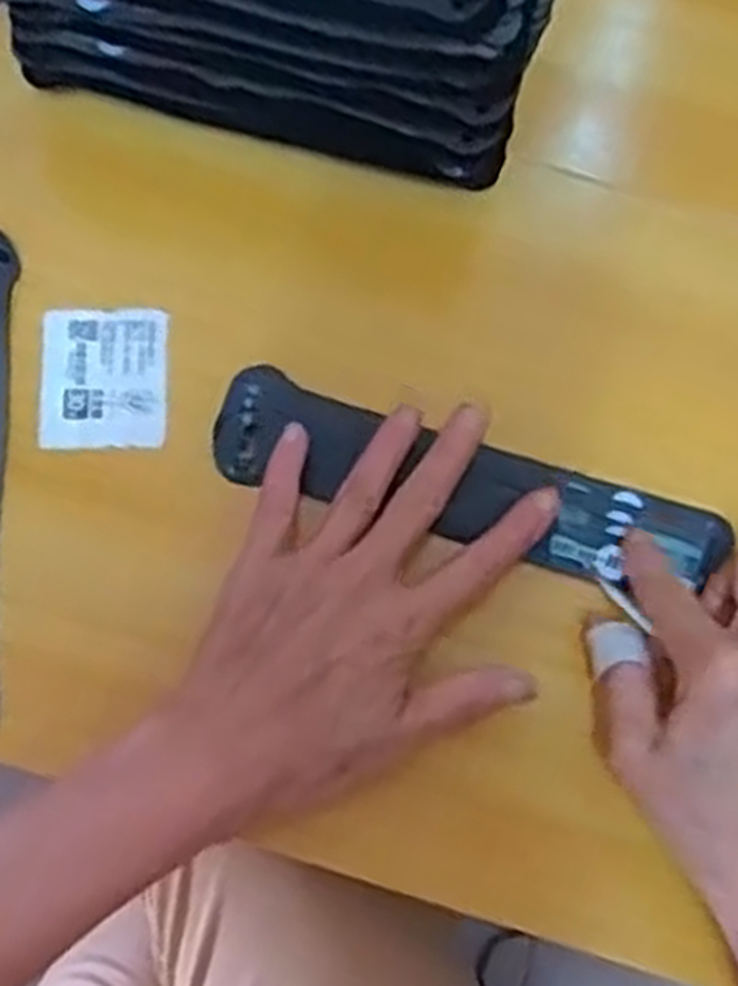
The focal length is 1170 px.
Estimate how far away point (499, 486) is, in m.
0.445
